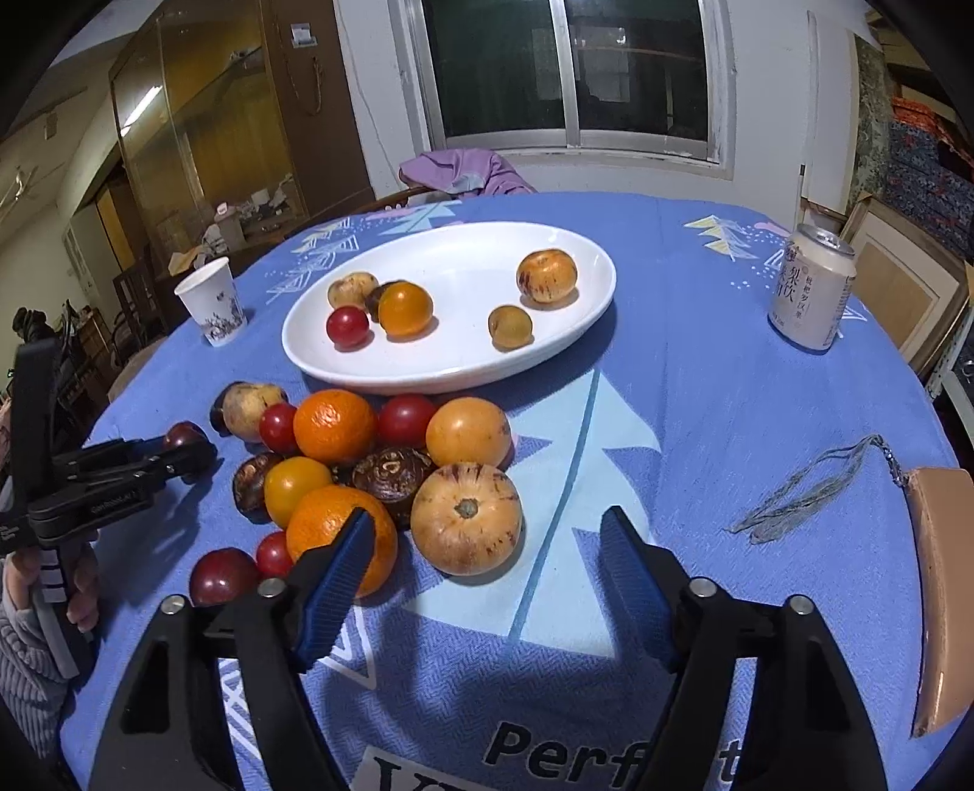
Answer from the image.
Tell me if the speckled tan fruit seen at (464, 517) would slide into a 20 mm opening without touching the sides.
no

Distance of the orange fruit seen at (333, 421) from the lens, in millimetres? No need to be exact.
approx. 171 mm

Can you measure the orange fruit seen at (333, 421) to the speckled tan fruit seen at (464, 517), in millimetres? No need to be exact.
approx. 82 mm

